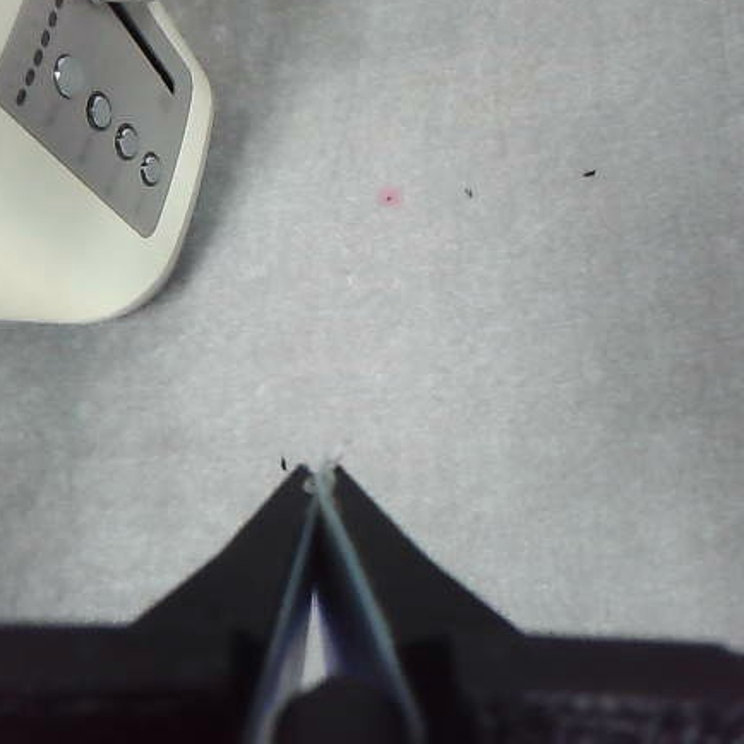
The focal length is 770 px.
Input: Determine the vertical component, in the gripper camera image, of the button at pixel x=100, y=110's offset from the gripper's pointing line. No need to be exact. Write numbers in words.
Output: up by four centimetres
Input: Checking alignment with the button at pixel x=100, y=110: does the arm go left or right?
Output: left
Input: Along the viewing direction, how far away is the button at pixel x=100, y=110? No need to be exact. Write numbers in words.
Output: twenty-eight centimetres
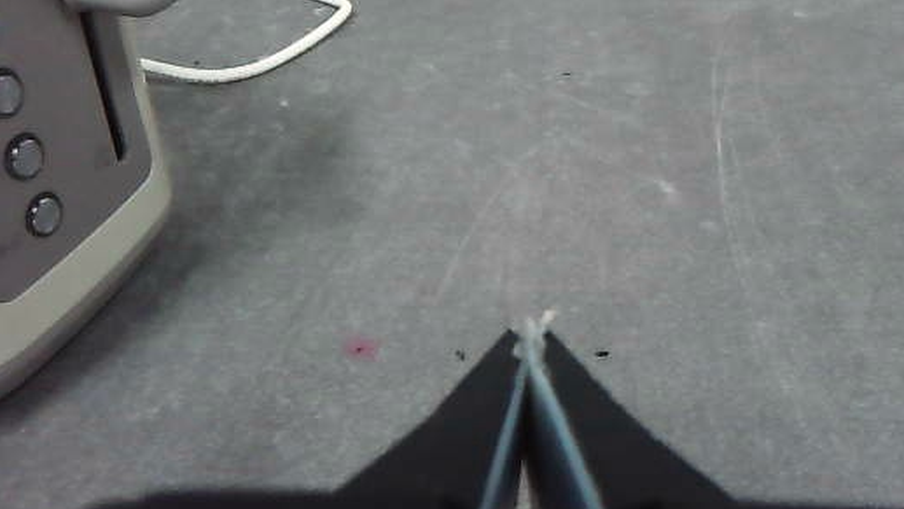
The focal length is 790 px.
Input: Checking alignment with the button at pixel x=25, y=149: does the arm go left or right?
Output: left
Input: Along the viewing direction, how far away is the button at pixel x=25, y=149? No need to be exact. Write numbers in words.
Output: twenty-three centimetres
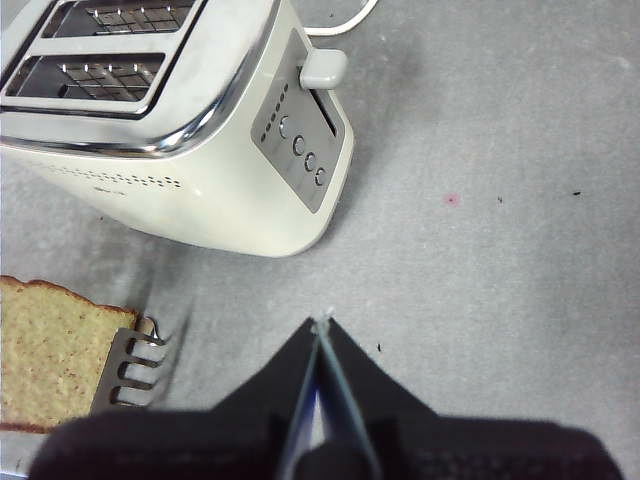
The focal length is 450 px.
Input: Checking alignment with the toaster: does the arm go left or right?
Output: left
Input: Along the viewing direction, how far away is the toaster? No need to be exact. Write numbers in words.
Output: twenty-four centimetres
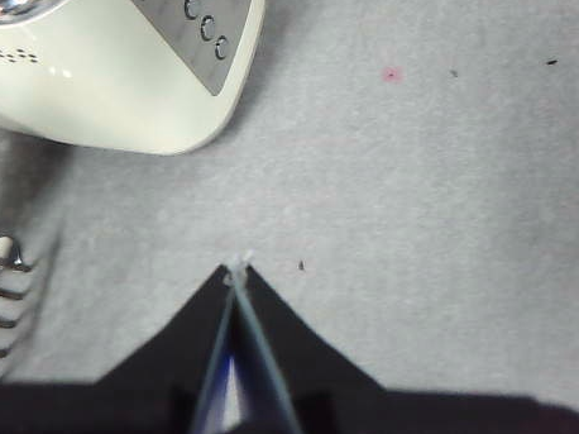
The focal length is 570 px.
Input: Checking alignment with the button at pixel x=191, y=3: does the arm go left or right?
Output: left
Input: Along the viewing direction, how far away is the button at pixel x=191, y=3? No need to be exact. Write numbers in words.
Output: thirty centimetres
